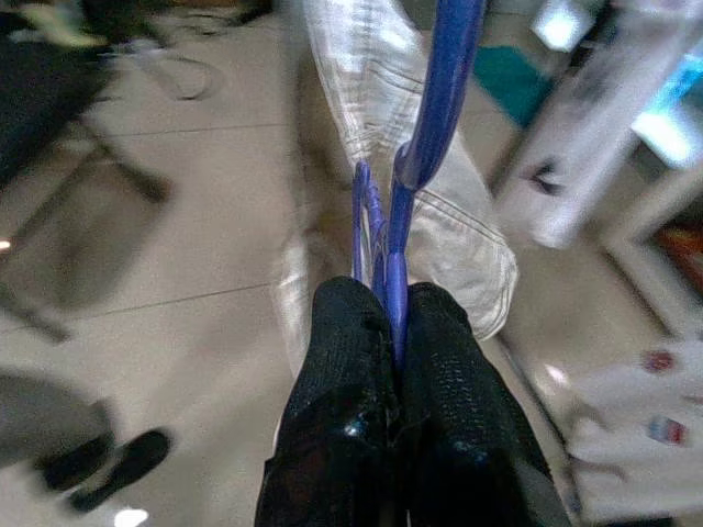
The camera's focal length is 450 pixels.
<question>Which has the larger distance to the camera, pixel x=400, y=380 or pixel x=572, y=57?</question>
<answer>Pixel x=572, y=57.</answer>
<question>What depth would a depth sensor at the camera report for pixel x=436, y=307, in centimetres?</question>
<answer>~8.0 cm.</answer>
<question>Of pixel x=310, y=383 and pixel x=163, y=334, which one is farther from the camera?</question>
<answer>Pixel x=163, y=334.</answer>
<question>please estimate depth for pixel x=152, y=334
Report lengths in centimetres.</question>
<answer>~88.7 cm.</answer>
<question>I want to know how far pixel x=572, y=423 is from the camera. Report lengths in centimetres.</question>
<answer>~90.7 cm.</answer>
